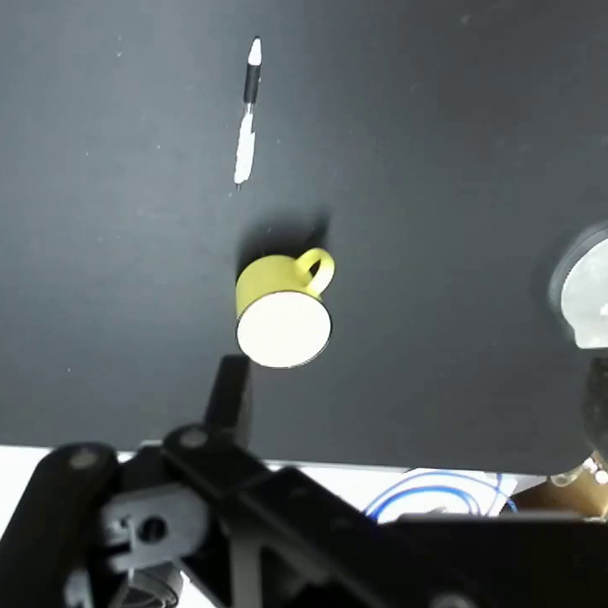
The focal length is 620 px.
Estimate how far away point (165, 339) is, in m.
0.702
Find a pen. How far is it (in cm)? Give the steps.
Location: (247, 127)
Edge pixels: (242, 182), (256, 37)
Size in pixels = sqrt((256 - 242)**2 + (182 - 37)**2) = 146 px
True size ~ 13.3 cm
Depth = focal length * true size / size in pixels = 620 * 13.3 / 146 = 56.5 cm
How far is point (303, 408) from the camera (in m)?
0.797
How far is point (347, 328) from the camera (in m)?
0.735
